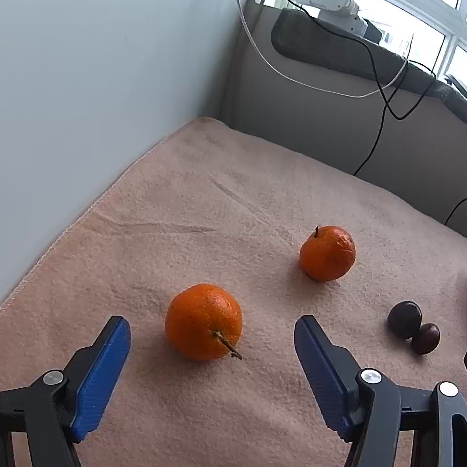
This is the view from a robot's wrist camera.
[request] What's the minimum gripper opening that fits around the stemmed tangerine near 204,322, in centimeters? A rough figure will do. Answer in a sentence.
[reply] I'd say 4 cm.
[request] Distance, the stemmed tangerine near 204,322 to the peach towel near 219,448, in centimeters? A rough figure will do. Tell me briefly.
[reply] About 6 cm.
